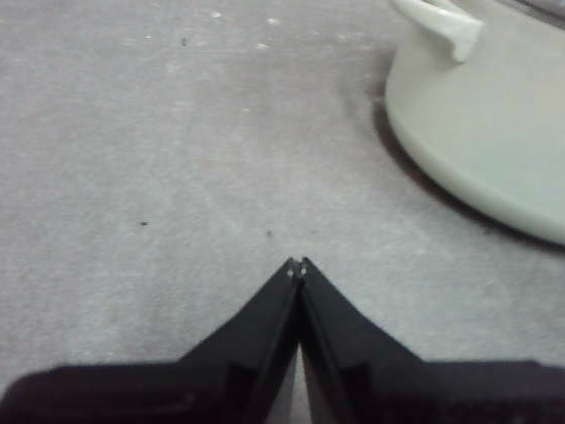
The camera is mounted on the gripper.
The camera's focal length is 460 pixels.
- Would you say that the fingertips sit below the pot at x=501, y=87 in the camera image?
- Yes.
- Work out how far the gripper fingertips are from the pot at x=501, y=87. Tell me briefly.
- 18.0 cm in a straight line.
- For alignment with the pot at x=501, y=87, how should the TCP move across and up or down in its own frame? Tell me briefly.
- Go 11.0 cm right and 3.1 cm up.
